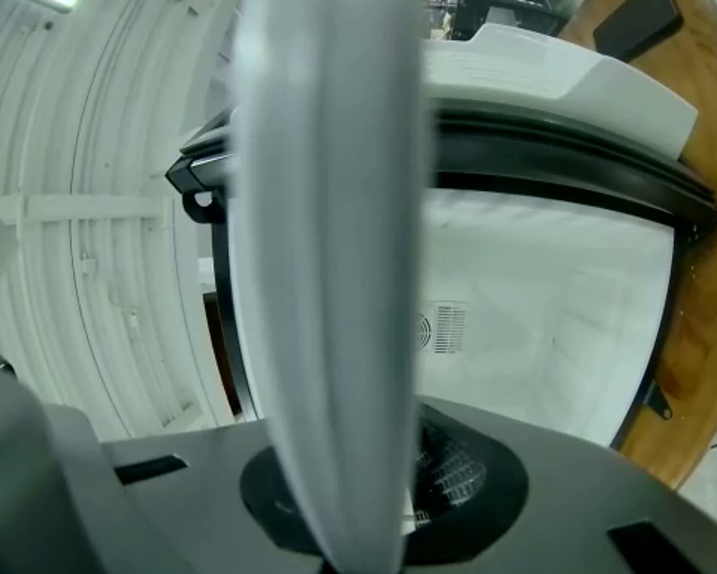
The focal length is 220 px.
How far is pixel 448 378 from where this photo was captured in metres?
0.360

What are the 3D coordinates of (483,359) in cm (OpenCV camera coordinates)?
(20.9, 12.5, 33.9)

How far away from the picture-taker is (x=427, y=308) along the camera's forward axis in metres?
0.345

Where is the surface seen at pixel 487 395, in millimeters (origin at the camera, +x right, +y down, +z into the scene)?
(229, 200, 347)

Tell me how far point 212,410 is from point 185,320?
2.768 feet

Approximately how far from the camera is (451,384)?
1.183ft

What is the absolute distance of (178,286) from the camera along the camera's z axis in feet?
4.885

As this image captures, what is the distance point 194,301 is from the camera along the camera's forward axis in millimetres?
1640

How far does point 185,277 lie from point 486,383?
6.499 feet

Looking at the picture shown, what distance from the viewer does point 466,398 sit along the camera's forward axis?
35.7 centimetres

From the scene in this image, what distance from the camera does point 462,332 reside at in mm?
339

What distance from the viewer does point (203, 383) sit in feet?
5.505

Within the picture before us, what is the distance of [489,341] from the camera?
330 mm

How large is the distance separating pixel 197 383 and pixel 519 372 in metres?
2.176

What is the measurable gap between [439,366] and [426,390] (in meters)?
0.054

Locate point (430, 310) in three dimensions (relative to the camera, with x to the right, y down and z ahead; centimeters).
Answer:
(11.4, 3.7, 34.4)
